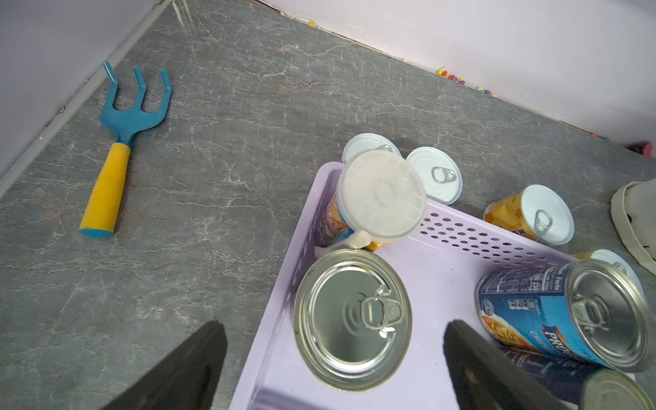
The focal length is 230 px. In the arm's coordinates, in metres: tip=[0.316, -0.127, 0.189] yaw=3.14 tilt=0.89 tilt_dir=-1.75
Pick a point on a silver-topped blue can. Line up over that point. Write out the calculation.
Silver-topped blue can: pixel (353, 319)
Where the gripper would land: (313, 323)
Gap right in the image ≈ 0.026 m
Gap up in the image ≈ 0.002 m
Image right, in the arm's axes = (cos(yaw), sin(yaw)) = (cos(3.14), sin(3.14)) = (-1.000, 0.002)
Image up, in the arm's axes = (-sin(yaw), cos(yaw)) = (-0.002, -1.000)
Move = gap right × image right + gap up × image up = 0.026 × (-1.000, 0.002) + 0.002 × (-0.002, -1.000) = (-0.026, -0.002) m
Goal = tip + move = (0.316, -0.127) + (-0.026, -0.002) = (0.290, -0.129) m
Length of the move = √((-0.026)² + (-0.002)²) = 0.026 m
Lined up before the move (within 0.02 m)? 0.026 ≥ 0.02, so no
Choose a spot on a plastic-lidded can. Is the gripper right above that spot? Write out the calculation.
Plastic-lidded can: pixel (381, 199)
Where the gripper would land: (313, 323)
Gap right in the image ≈ 0.043 m
Gap up in the image ≈ 0.073 m
Image right, in the arm's axes = (cos(yaw), sin(yaw)) = (cos(3.14), sin(3.14)) = (-1.000, 0.002)
Image up, in the arm's axes = (-sin(yaw), cos(yaw)) = (-0.002, -1.000)
Move = gap right × image right + gap up × image up = 0.043 × (-1.000, 0.002) + 0.073 × (-0.002, -1.000) = (-0.043, -0.073) m
Goal = tip + move = (0.316, -0.127) + (-0.043, -0.073) = (0.273, -0.200) m
Length of the move = √((-0.043)² + (-0.073)²) = 0.085 m
Lined up (within 0.02 m)? 0.085 ≥ 0.02, so no
